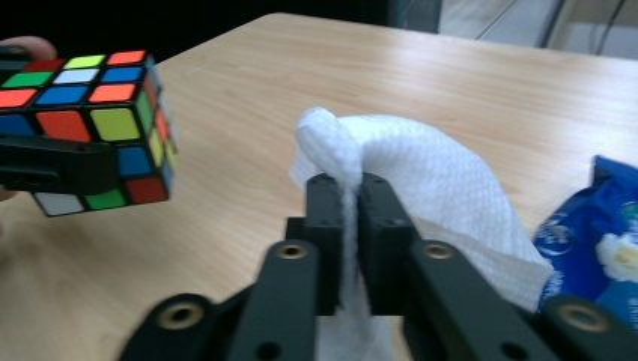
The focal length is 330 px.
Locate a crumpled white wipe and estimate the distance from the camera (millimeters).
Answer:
(422, 187), 122 millimeters

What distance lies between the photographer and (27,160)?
126 millimetres

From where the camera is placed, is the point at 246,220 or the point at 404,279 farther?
the point at 246,220

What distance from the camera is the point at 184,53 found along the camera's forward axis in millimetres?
480

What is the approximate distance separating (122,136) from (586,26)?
62.33 inches

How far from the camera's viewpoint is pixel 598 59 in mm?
341

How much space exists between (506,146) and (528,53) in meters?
0.18

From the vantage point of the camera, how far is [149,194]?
0.16 meters

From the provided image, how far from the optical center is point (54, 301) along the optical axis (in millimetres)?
197

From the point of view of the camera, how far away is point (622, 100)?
0.28 m

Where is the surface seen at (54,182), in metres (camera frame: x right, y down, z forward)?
(-0.104, 0.001, 0.129)

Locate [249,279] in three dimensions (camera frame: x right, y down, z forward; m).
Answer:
(-0.041, 0.059, 0.194)

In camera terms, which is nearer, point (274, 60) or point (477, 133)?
point (477, 133)

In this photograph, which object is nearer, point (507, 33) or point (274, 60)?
point (274, 60)

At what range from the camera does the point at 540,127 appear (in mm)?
269

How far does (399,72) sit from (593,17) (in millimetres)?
1267

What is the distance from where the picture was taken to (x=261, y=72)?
0.40 metres

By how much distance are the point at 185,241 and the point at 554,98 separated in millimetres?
337
